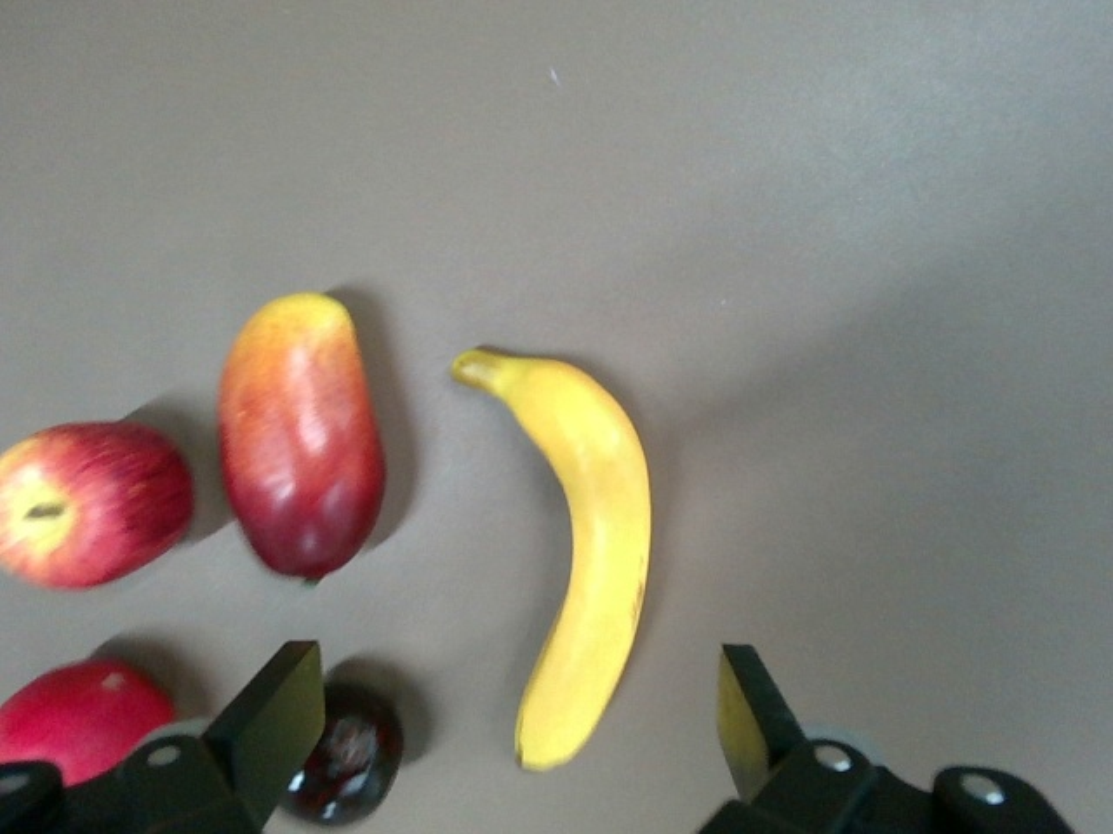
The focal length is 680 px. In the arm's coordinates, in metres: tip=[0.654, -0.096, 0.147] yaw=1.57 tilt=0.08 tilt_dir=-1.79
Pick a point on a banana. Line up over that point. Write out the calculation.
Banana: at (592, 522)
Where the gripper would land: (566, 534)
Offset right in the picture ~ 0.014 m
Offset up in the picture ~ 0.014 m
Picture right, in the arm's axes = (cos(yaw), sin(yaw)) = (cos(1.57), sin(1.57)) = (0.001, 1.000)
Picture up, in the arm's axes = (-sin(yaw), cos(yaw)) = (-1.000, 0.001)
Move = offset right * picture right + offset up * picture up = 0.014 * (0.001, 1.000) + 0.014 * (-1.000, 0.001) = (-0.014, 0.014) m
Target = tip + move = (0.654, -0.096) + (-0.014, 0.014) = (0.640, -0.082) m
Length of the move = sqrt((-0.014)**2 + 0.014**2) = 0.01980 m
Lined up already (within 0.02 m)? 0.01980 < 0.02, so yes
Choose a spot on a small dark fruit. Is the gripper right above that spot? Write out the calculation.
Small dark fruit: at (341, 753)
Where the gripper would land: (566, 534)
Offset right in the picture ~ -0.094 m
Offset up in the picture ~ -0.083 m
Picture right, in the arm's axes = (cos(yaw), sin(yaw)) = (cos(1.57), sin(1.57)) = (0.001, 1.000)
Picture up, in the arm's axes = (-sin(yaw), cos(yaw)) = (-1.000, 0.001)
Move = offset right * picture right + offset up * picture up = -0.094 * (0.001, 1.000) + (-0.083) * (-1.000, 0.001) = (0.083, -0.094) m
Target = tip + move = (0.654, -0.096) + (0.083, -0.094) = (0.737, -0.190) m
Length of the move = sqrt(0.083**2 + (-0.094)**2) = 0.125 m
Lined up (within 0.02 m)? 0.125 >= 0.02, so no
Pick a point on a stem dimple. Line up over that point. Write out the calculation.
Stem dimple: at (46, 511)
Where the gripper would land: (566, 534)
Offset right in the picture ~ -0.202 m
Offset up in the picture ~ 0.025 m
Picture right, in the arm's axes = (cos(yaw), sin(yaw)) = (cos(1.57), sin(1.57)) = (0.001, 1.000)
Picture up, in the arm's axes = (-sin(yaw), cos(yaw)) = (-1.000, 0.001)
Move = offset right * picture right + offset up * picture up = -0.202 * (0.001, 1.000) + 0.025 * (-1.000, 0.001) = (-0.025, -0.202) m
Target = tip + move = (0.654, -0.096) + (-0.025, -0.202) = (0.629, -0.298) m
Length of the move = sqrt((-0.025)**2 + (-0.202)**2) = 0.204 m
Lined up already (within 0.02 m)? 0.204 >= 0.02, so no
